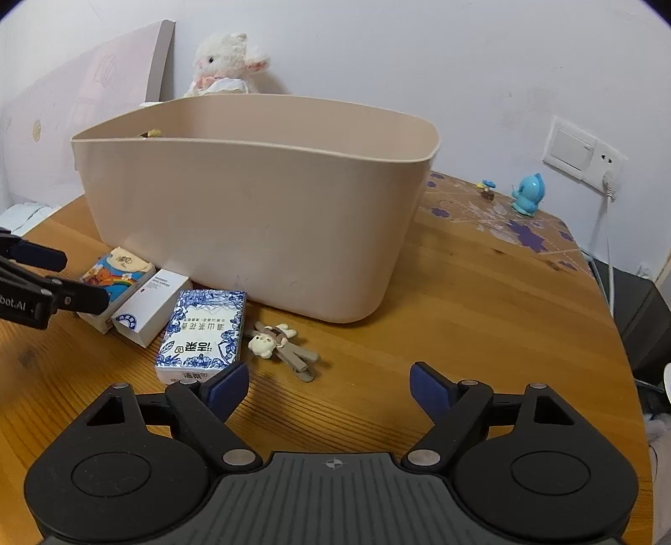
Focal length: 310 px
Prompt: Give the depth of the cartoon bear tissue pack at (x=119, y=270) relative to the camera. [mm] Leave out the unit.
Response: 203

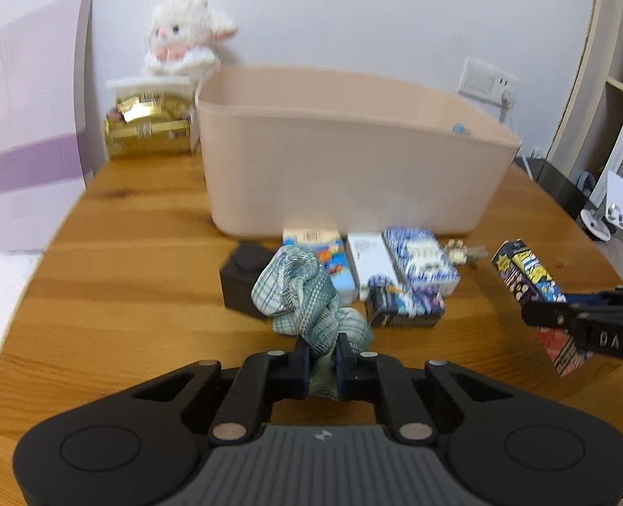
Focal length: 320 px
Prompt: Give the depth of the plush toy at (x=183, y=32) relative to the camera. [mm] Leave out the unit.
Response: 381

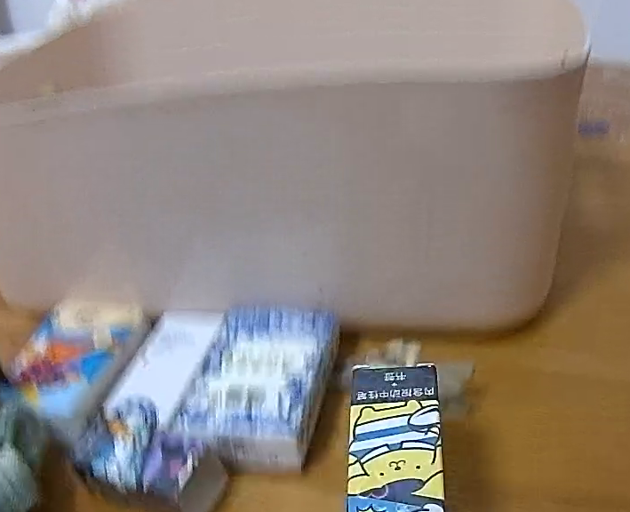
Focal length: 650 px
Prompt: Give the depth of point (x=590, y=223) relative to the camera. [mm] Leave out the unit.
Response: 341

